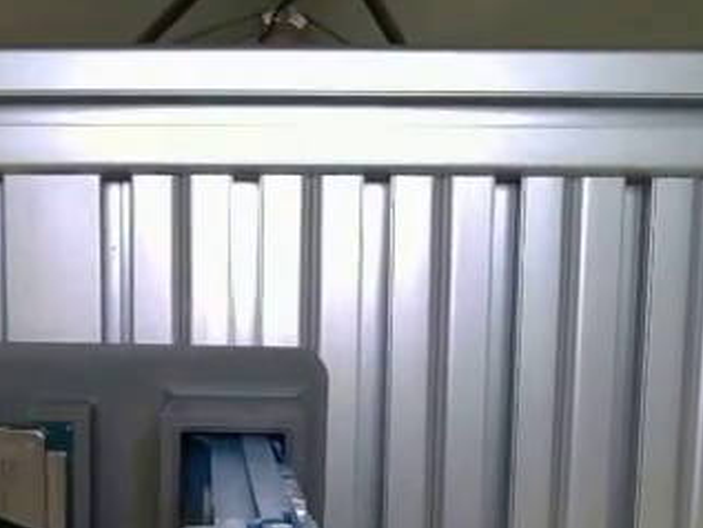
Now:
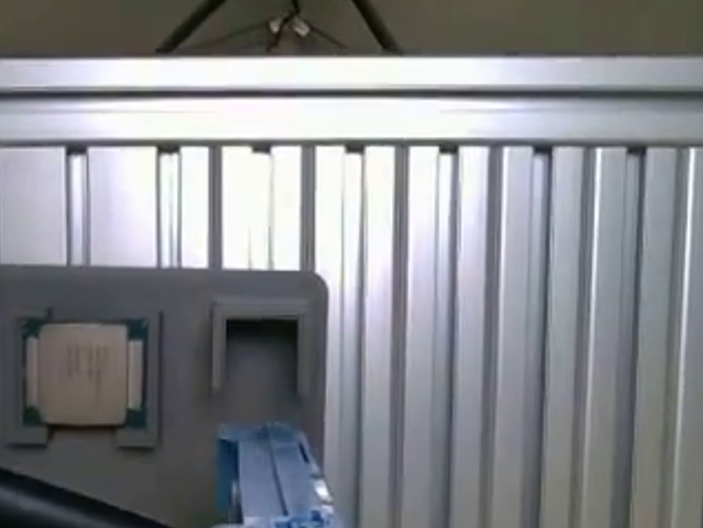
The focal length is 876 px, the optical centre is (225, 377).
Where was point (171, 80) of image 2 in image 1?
[119, 82]
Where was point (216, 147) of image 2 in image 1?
[180, 175]
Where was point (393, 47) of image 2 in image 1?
[399, 42]
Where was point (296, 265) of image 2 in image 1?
[293, 338]
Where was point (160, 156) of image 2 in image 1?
[105, 187]
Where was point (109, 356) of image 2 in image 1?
[19, 471]
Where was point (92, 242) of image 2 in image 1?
[9, 307]
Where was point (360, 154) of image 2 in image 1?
[381, 185]
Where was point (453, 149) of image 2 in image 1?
[509, 180]
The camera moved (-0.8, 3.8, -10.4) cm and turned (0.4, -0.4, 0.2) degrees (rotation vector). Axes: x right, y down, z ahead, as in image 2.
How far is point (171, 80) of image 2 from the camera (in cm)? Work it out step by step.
Match in image 1: (119, 82)
Lens distortion: small
Without the rotation = (119, 82) rotated by (-0.4, 0.4, -0.2) degrees = (124, 89)
Parallax in x = 124 − 171 = -47 px
Pixels from centre = 124 − 225 = -101 px
Depth = (focal length × move right − pixels from centre × move ahead) / parallax = (876 × (-0.8) − (-101) × (-10.4)) / (-47) = (-700.8 − 1050.4) / (-47) = -1751.2 / (-47) = 37.3 cm
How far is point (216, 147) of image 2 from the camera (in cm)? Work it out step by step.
Match in image 1: (180, 175)
Lens distortion: small
Without the rotation = (180, 175) rotated by (-0.4, 0.4, -0.2) degrees = (186, 182)
Parallax in y = 182 − 147 = 35 px
Pixels from centre = 182 − 377 = -195 px
Depth = (focal length × move down − pixels from centre × move ahead) / parallax = (876 × 3.8 − (-195) × (-10.4)) / 35 = (3328.8 − 2028) / 35 = 1300.8 / 35 = 37.2 cm
